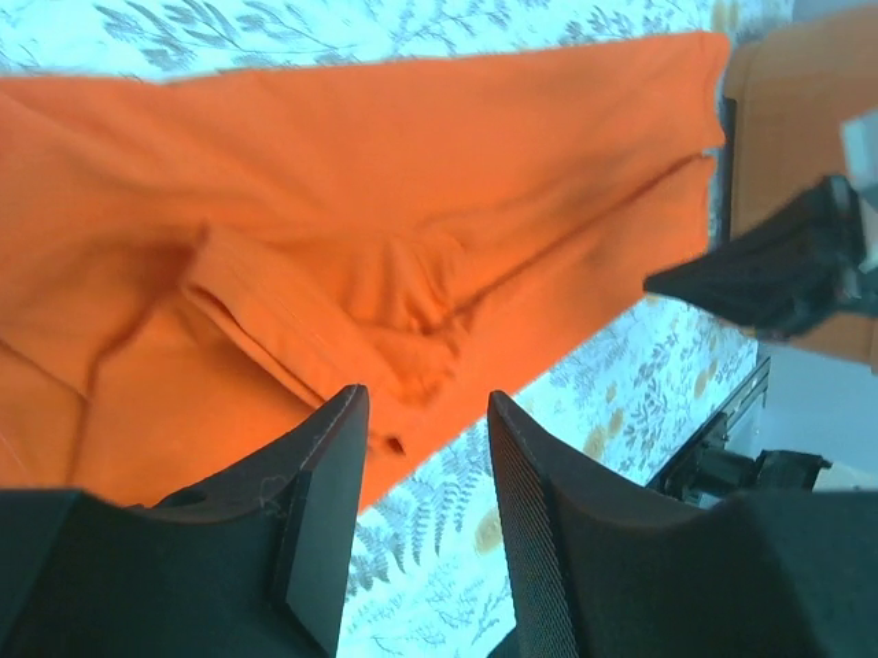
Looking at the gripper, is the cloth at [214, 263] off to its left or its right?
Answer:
Left
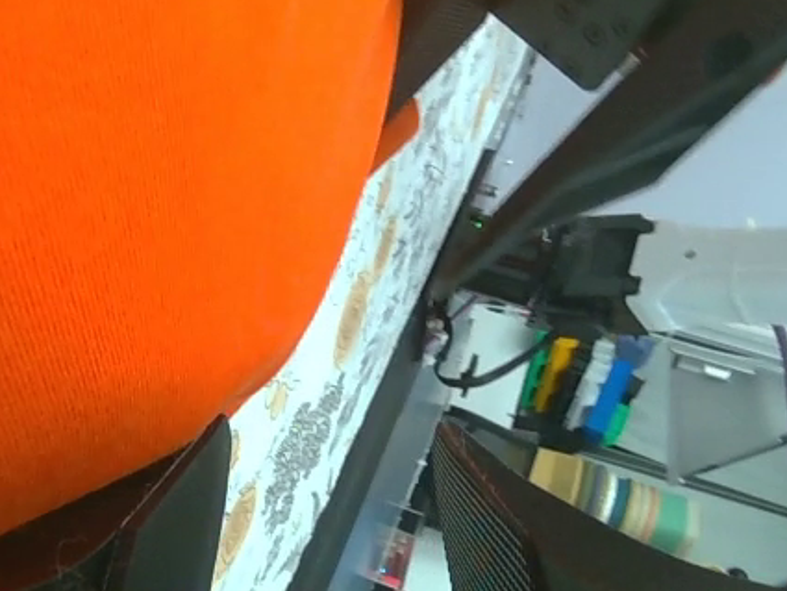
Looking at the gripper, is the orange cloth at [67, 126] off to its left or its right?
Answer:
Left
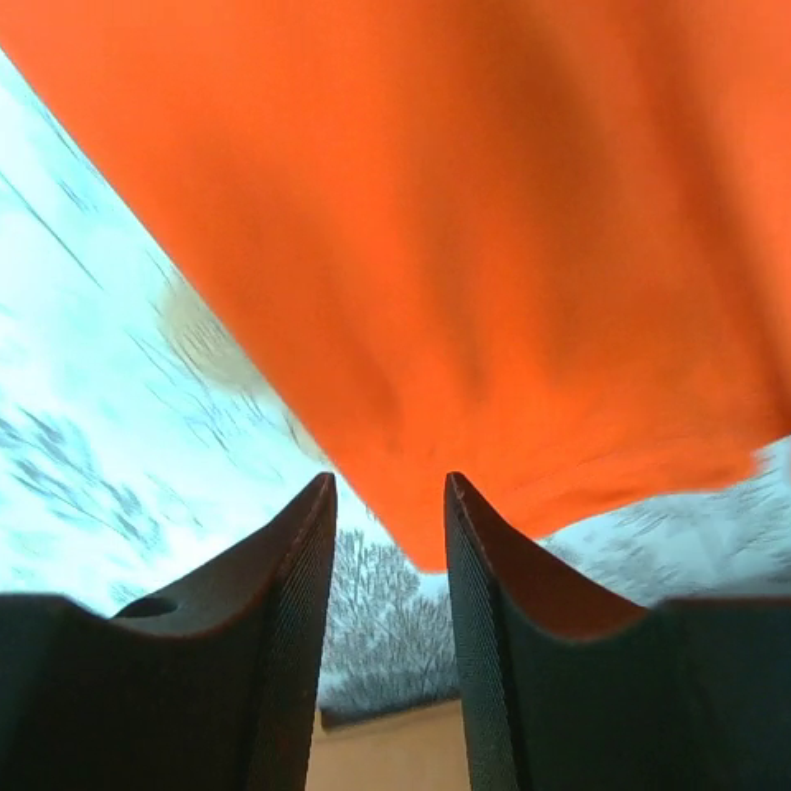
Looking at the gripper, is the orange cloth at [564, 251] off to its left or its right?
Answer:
Right
